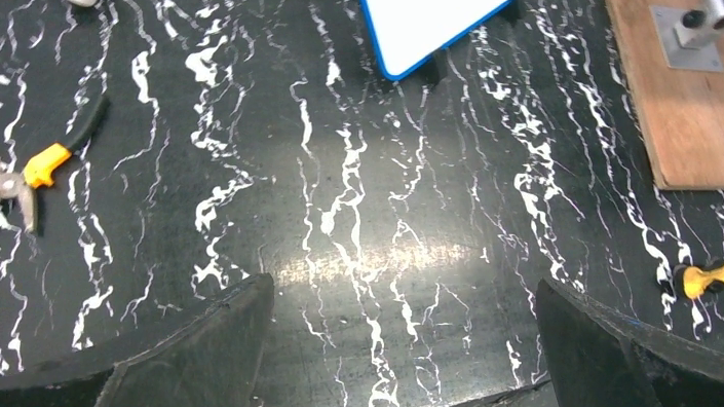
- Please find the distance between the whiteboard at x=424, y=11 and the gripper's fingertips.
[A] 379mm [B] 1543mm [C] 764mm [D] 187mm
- [A]
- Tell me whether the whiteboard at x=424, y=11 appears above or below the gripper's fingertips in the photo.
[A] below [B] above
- [B]
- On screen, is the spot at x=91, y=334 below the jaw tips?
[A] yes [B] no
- [A]
